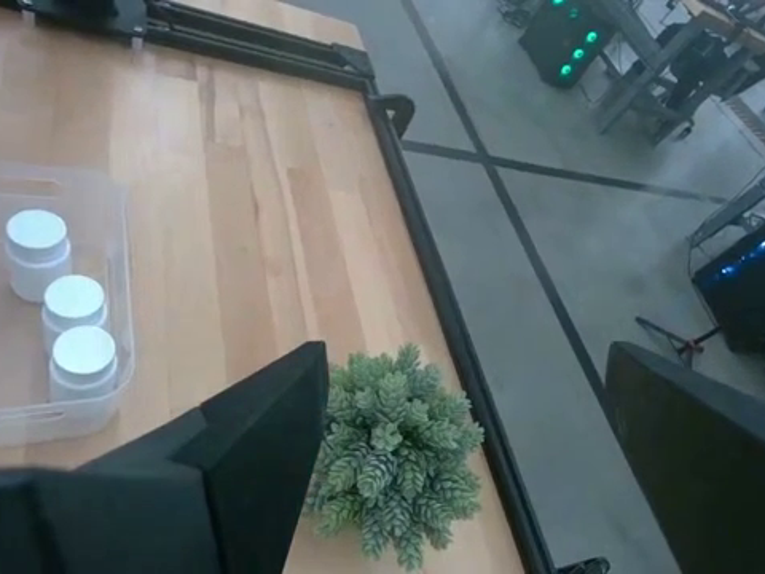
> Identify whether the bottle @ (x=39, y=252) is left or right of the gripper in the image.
left
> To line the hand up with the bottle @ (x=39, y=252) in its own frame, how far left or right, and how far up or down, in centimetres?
28 left, then 5 down
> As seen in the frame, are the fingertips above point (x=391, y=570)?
yes
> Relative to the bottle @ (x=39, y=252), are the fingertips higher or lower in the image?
lower
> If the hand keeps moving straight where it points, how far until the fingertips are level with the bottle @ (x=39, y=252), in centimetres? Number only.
26
